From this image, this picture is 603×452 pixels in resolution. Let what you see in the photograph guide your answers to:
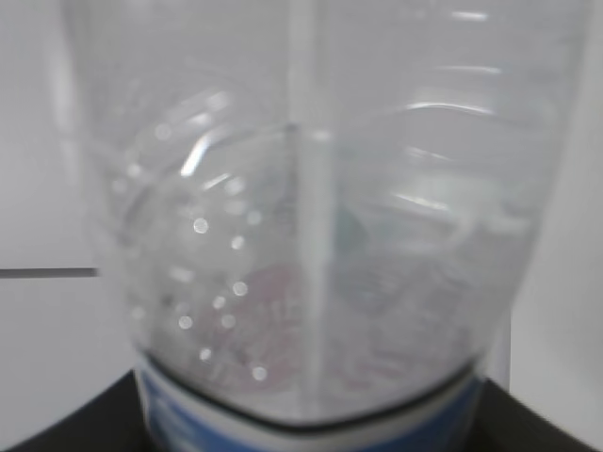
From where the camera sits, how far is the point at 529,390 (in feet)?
1.214

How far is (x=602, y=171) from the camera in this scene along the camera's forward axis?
284mm

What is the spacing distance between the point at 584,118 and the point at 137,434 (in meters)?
0.321

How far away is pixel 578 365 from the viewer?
0.308 meters

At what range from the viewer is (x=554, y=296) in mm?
334

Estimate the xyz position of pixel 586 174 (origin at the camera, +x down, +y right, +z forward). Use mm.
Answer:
(-23, 182, 298)

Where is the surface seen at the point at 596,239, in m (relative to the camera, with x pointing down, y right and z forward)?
(0.018, 0.182, 0.289)

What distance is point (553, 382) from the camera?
0.338 m

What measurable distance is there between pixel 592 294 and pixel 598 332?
0.024m

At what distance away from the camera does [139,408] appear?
0.075 m

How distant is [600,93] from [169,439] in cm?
31.3

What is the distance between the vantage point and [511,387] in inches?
15.79

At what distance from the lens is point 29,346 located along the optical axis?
354mm

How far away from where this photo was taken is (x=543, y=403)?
352mm

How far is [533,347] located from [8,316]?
0.399 metres

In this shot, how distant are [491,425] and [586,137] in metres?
0.283

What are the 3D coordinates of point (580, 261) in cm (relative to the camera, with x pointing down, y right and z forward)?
(3.3, 18.2, 30.5)
